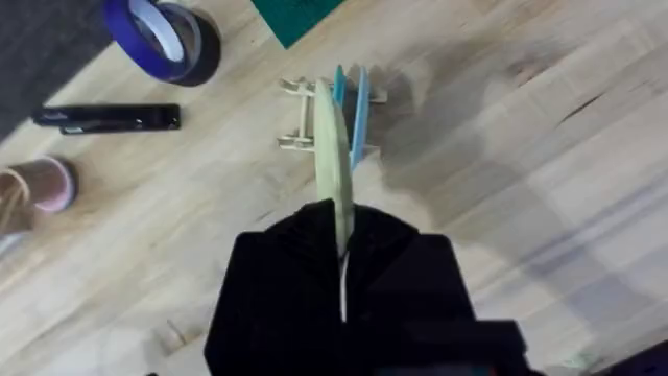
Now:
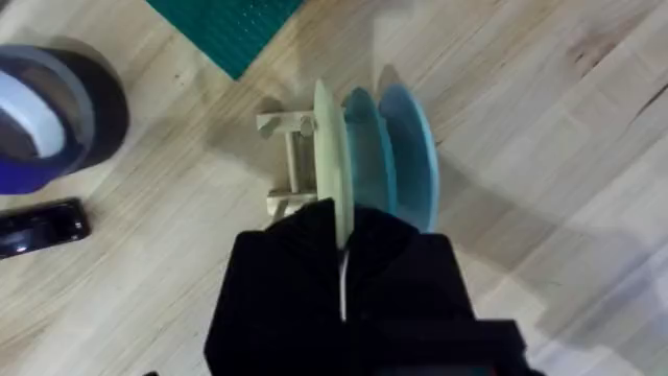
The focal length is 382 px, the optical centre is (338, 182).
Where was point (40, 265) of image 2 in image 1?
[146, 143]
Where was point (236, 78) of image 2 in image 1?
[286, 48]
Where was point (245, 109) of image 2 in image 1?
[286, 69]
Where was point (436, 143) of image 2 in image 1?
[405, 114]
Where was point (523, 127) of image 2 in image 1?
[470, 115]
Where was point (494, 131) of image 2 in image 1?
[448, 113]
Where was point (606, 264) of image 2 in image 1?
[525, 237]
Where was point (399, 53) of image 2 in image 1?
[390, 49]
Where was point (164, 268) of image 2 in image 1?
[214, 162]
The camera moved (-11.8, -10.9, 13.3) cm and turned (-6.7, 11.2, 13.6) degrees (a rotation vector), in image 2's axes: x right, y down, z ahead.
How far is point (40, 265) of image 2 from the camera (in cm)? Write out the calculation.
In image 1: (146, 143)
Lens distortion: small
With the camera's turn undone = (146, 143) rotated by (6.7, -11.2, -13.6) degrees = (28, 152)
Shift in y = 152 − 265 = -113 px
Pixels from centre = 152 − 182 = -30 px
Depth = (focal length × move down − pixels from centre × move ahead) / shift = (382 × (-10.9) − (-30) × 13.3) / (-113) = (-4163.8 − (-399)) / (-113) = -3764.8 / (-113) = 33.3 cm
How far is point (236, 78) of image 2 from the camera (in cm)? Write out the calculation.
In image 1: (286, 48)
Lens distortion: small
With the camera's turn undone = (286, 48) rotated by (6.7, -11.2, -13.6) degrees = (163, 14)
Shift in x = 163 − 236 = -73 px
Pixels from centre = 163 − 338 = -175 px
Depth = (focal length × move right − pixels from centre × move ahead) / shift = (382 × (-11.8) − (-175) × 13.3) / (-73) = (-4507.6 − (-2327.5)) / (-73) = -2180.1 / (-73) = 29.9 cm
